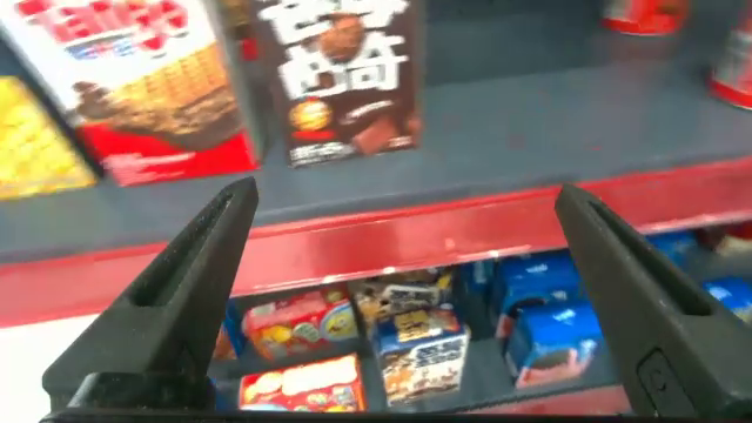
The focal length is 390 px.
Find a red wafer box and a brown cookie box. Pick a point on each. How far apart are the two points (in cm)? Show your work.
Red wafer box: pixel (141, 94), depth ≈ 22.4 cm
Brown cookie box: pixel (341, 71), depth ≈ 22.2 cm
Offset across the image ≈ 11.7 cm
Depth offset = 22.4 − 22.2 = 0.2 cm
Straight-line distance = √(offset across the image² + depth offset²) = √(11.7² + 0.2²) = 11.7 cm
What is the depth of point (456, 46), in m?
0.394
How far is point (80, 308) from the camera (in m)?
0.226
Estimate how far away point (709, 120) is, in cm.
27.6
